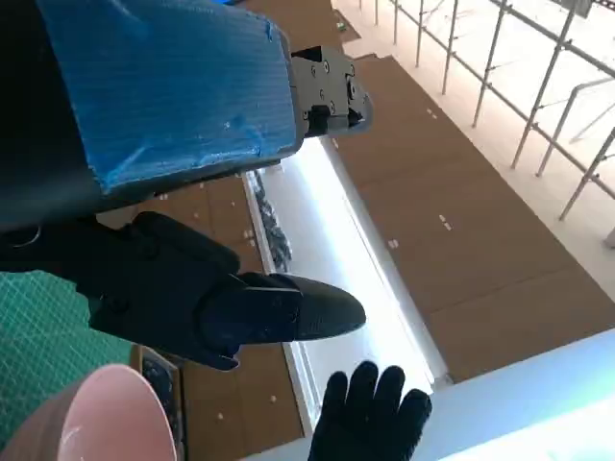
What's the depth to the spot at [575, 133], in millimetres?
2444

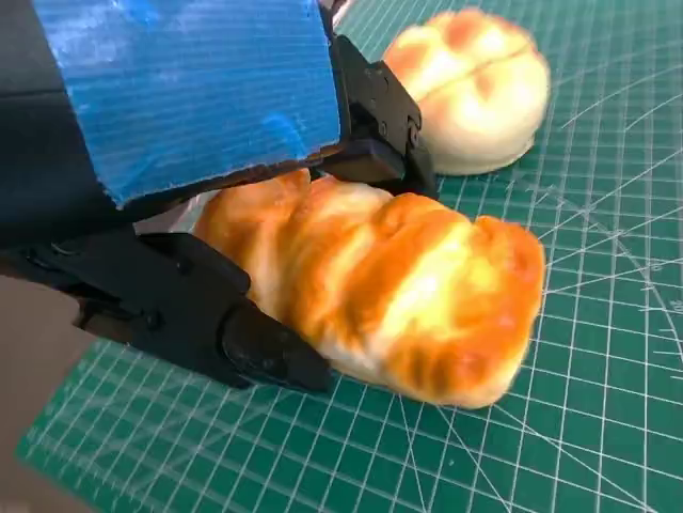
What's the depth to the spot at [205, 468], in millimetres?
138

